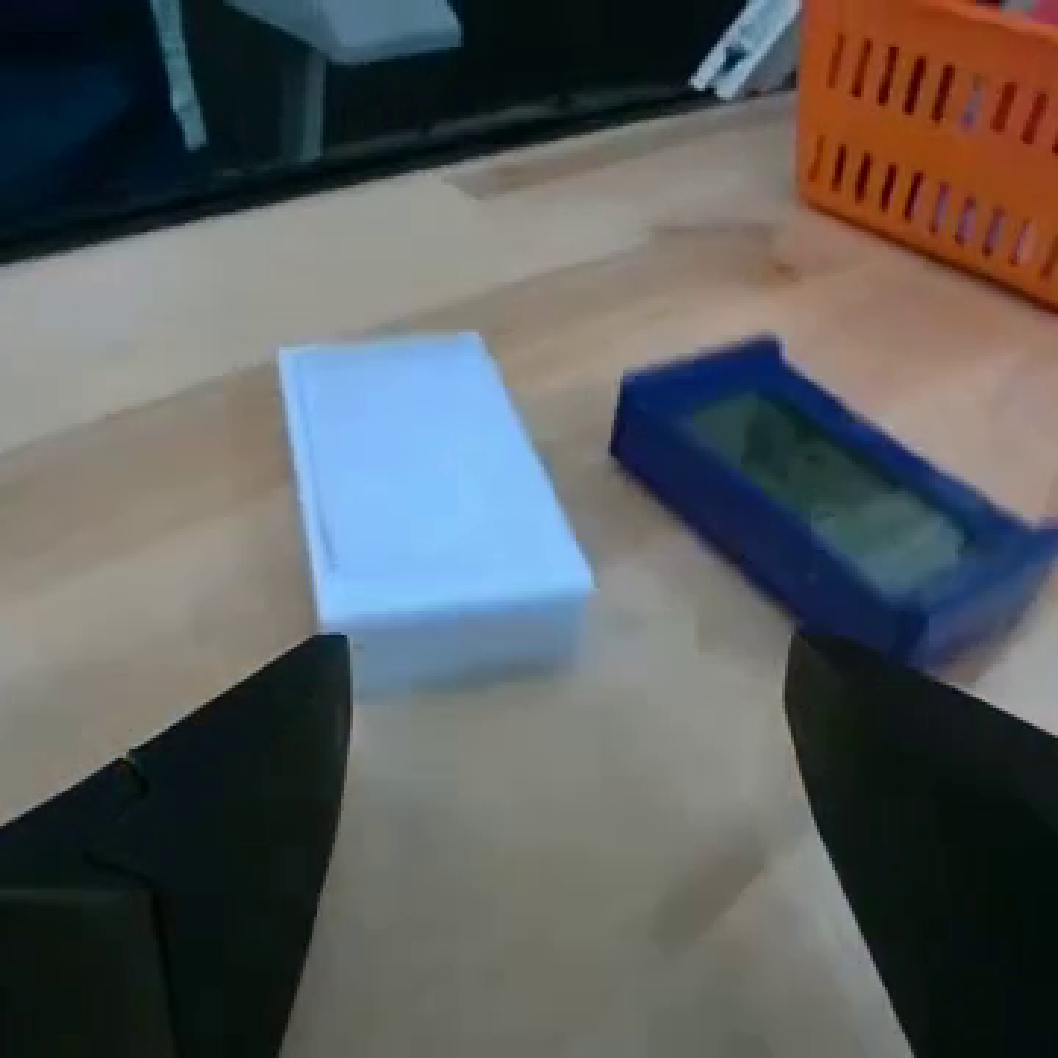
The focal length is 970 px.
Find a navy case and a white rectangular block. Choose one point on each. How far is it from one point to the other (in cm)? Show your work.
Navy case: pixel (927, 621), depth ≈ 12.1 cm
White rectangular block: pixel (451, 571), depth ≈ 11.8 cm
Gap across the image ≈ 6.0 cm
Depth gap = 12.1 - 11.8 = 0.3 cm
Distance = √(gap across the image² + depth gap²) = √(6.0² + 0.3²) = 6.0 cm
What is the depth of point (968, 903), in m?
0.075
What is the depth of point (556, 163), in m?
0.267
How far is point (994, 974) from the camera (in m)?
0.072
